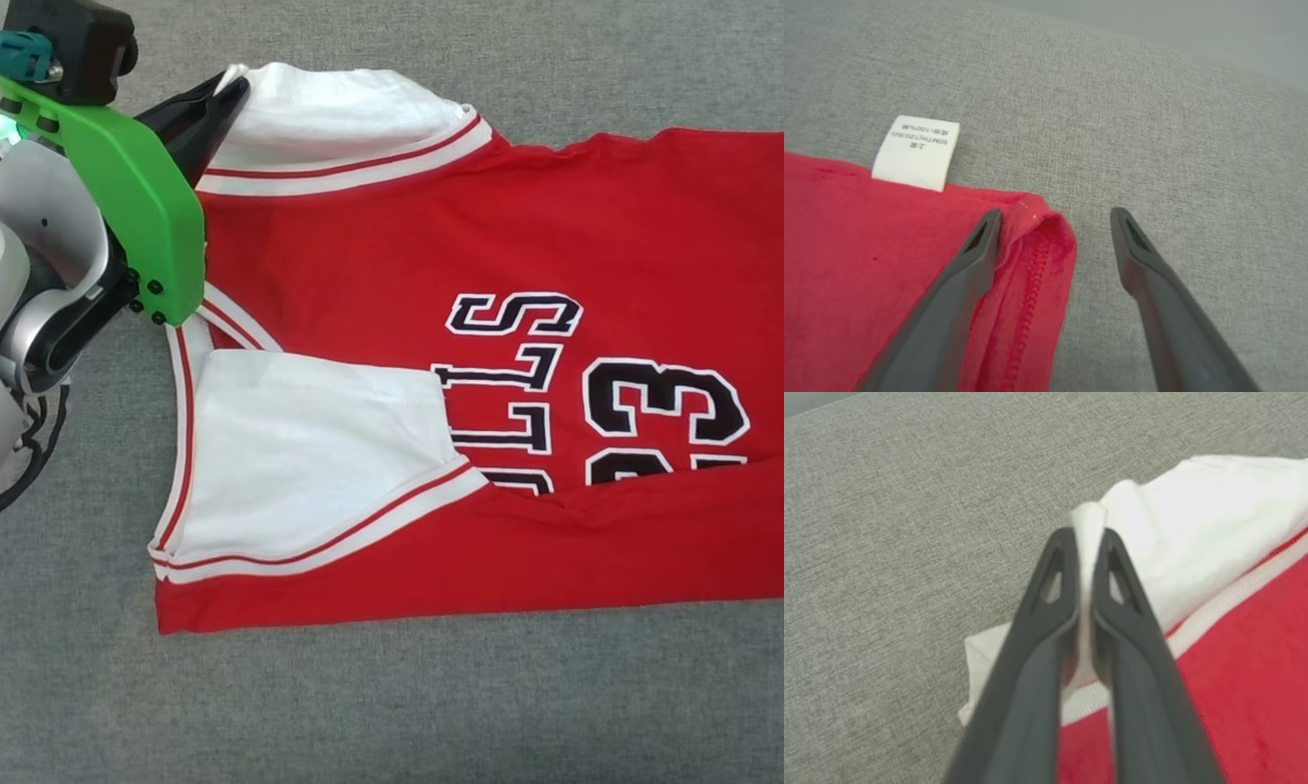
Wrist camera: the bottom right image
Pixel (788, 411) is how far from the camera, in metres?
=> Approx. 0.531 metres.
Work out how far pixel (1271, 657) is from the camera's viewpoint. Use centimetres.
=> Approx. 17.5 centimetres.
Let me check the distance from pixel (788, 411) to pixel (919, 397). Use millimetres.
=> Approx. 381 millimetres.
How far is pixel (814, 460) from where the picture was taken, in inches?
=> Approx. 8.5 inches.
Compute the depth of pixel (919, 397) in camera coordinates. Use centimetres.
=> Approx. 24.3 centimetres.
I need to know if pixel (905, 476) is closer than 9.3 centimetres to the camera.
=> Nope.
